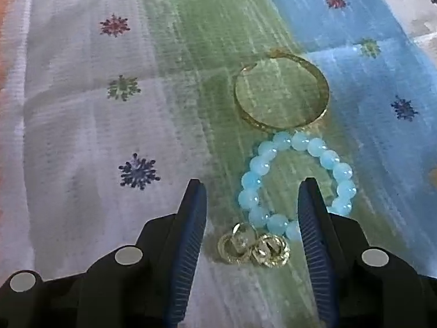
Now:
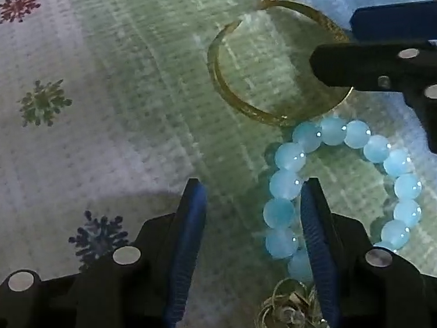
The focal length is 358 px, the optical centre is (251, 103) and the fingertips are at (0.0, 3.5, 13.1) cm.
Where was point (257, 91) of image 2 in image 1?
[257, 108]
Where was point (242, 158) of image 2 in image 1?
[238, 145]
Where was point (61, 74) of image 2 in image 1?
[137, 74]
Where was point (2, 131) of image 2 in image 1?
[92, 98]
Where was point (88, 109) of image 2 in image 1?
[150, 97]
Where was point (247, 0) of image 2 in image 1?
[265, 52]
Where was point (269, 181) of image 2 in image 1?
[250, 161]
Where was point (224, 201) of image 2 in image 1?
[220, 167]
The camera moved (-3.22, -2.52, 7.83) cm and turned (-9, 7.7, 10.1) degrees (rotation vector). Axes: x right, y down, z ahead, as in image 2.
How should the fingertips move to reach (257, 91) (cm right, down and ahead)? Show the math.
In image 1: (257, 108)
Lens distortion: small
Corrected for the turn = (257, 108) rotated by (9, -7.7, -10.1) degrees = (204, 55)
Parallax in x = 204 - 257 = -53 px
Pixels from centre = 204 - 251 = -47 px
Depth = (focal length × move right - pixels from centre × move ahead) / parallax = (358 × (-3.22) - (-47) × 7.83) / (-53) = (-1152.76 - (-368.01)) / (-53) = -784.75 / (-53) = 14.8 cm
Right of the camera = (x - centre x) × depth / focal length = (257 - 251) × 14.8 / 358 = 0.2 cm
Down from the camera = (y - centre y) × depth / focal length = (91 - 103) × 14.8 / 358 = -0.5 cm
From the fingertips = (right, down, depth) - fingertips = (0.2, -0.5, 14.8) - (0.0, 3.5, 13.1) = (0.2, -4.0, 1.7) cm
Would closing now pinch that exact spot? no
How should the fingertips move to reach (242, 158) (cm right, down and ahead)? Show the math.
In image 1: (238, 145)
Lens distortion: small
Corrected for the turn = (238, 145) rotated by (9, -7.7, -10.1) degrees = (192, 95)
Parallax in y = 95 - 158 = -63 px
Pixels from centre = 95 - 103 = -8 px
Depth = (focal length × move down - pixels from centre × move ahead) / parallax = (358 × (-2.52) - (-8) × 7.83) / (-63) = (-902.16 - (-62.64)) / (-63) = -839.52 / (-63) = 13.3 cm
Right of the camera = (x - centre x) × depth / focal length = (242 - 251) × 13.3 / 358 = -0.3 cm
Down from the camera = (y - centre y) × depth / focal length = (158 - 103) × 13.3 / 358 = 2.0 cm
From the fingertips = (right, down, depth) - fingertips = (-0.3, 2.0, 13.3) - (0.0, 3.5, 13.1) = (-0.3, -1.5, 0.2) cm
Would closing now pinch that exact spot? maybe
